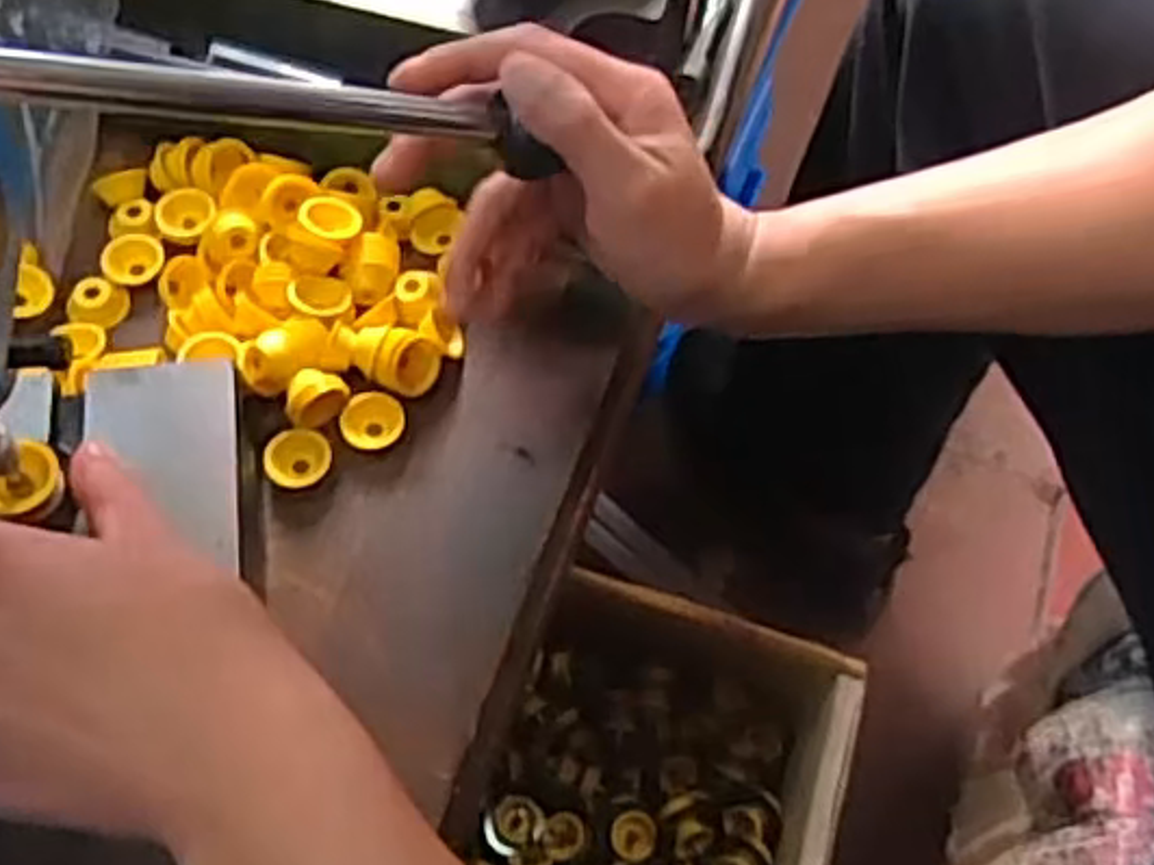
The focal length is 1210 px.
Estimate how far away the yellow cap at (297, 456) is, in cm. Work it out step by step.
Edges: (261, 459), (333, 459)
Actual span ≈ 2.8 cm
Span in pixels = 333 - 261 = 72 px
Depth = focal length * actual span / span in pixels = 1210 * 2.8 / 72 = 47.1 cm
